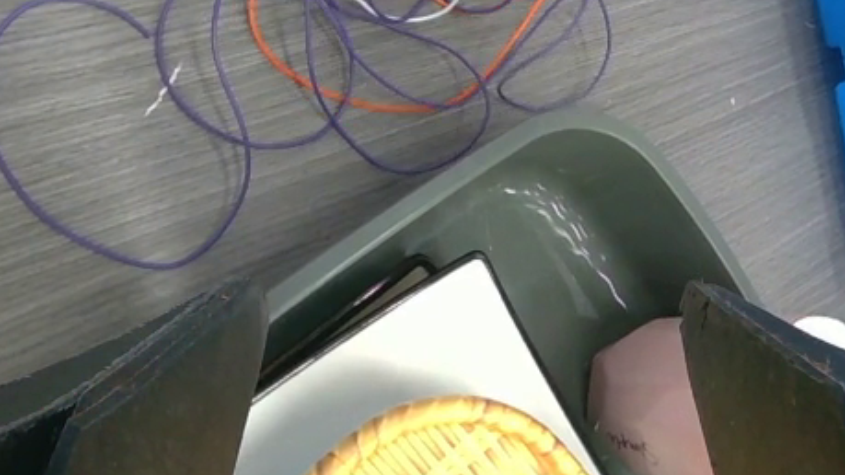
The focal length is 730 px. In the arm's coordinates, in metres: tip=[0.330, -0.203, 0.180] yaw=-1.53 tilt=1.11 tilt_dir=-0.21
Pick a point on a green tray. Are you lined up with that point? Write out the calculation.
Green tray: at (593, 236)
Where the gripper would land if lowered vertically: (322, 309)
Error right in the image ≈ 0.145 m
Error up in the image ≈ 0.038 m
Image right, in the arm's axes = (cos(yaw), sin(yaw)) = (cos(-1.53), sin(-1.53)) = (0.041, -0.999)
Image up, in the arm's axes = (-sin(yaw), cos(yaw)) = (0.999, 0.041)
Move = error right × image right + error up × image up = 0.145 × (0.041, -0.999) + 0.038 × (0.999, 0.041) = (0.044, -0.143) m
Target = tip + move = (0.330, -0.203) + (0.044, -0.143) = (0.374, -0.346) m
Distance to move = √(0.044² + (-0.143)²) = 0.150 m
Lined up (within 0.02 m)? 0.150 ≥ 0.02, so no
